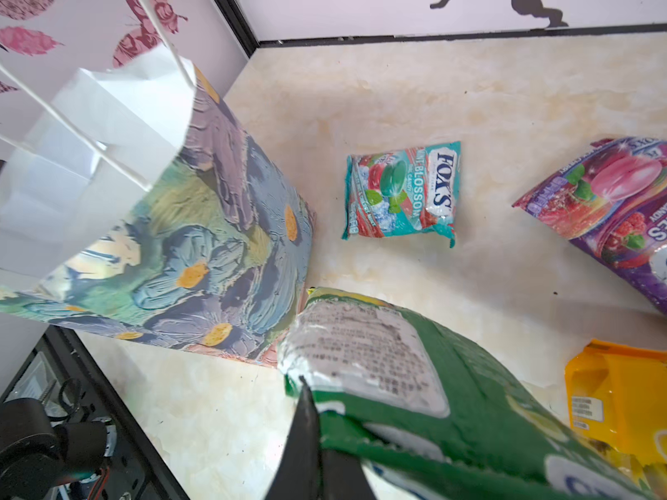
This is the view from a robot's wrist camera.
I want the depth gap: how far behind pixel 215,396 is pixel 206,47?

About 25.9 cm

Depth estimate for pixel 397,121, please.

About 43.1 cm

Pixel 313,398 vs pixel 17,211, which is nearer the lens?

Pixel 313,398

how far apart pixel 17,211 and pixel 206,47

About 59.5 cm

